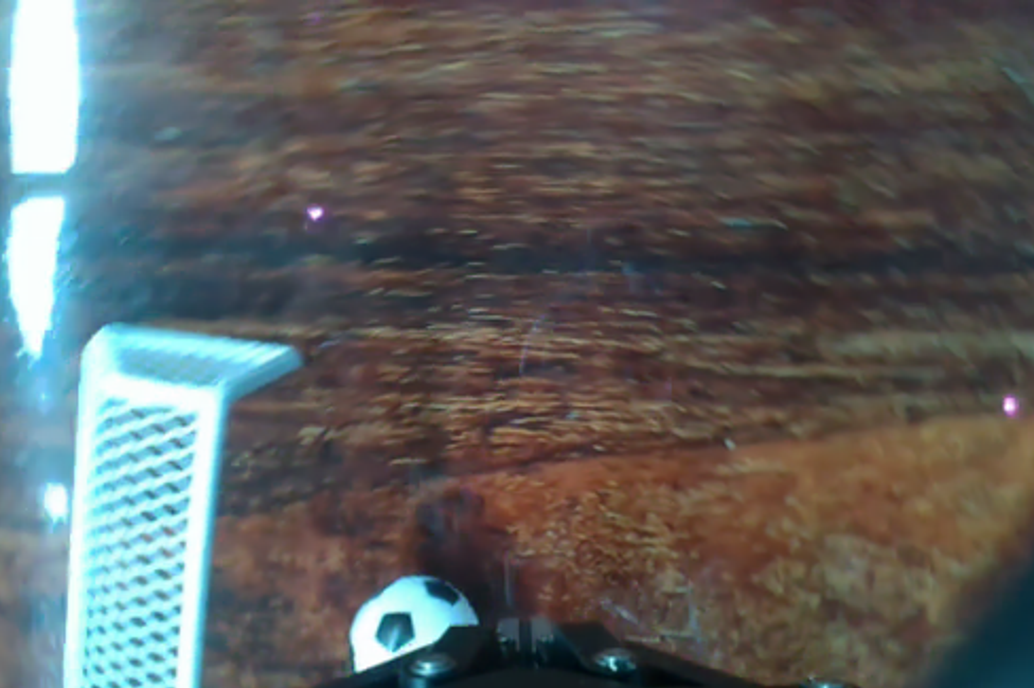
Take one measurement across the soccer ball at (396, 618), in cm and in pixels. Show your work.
True span ≈ 3.0 cm
Opposite edges: (351, 636), (459, 595)
Span in pixels = √((459 − 351)² + (636 − 595)²) = 116 px
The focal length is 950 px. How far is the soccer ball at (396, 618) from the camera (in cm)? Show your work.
Distance from the camera = focal length × true span / span in pixels = 950 × 3.0 / 116 = 24.6 cm
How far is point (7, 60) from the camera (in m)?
0.265
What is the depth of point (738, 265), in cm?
26.4
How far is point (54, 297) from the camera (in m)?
0.274
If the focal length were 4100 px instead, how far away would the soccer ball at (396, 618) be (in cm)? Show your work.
Distance from the camera = focal length × true span / span in pixels = 4100 × 3.0 / 116 = 106.0 cm
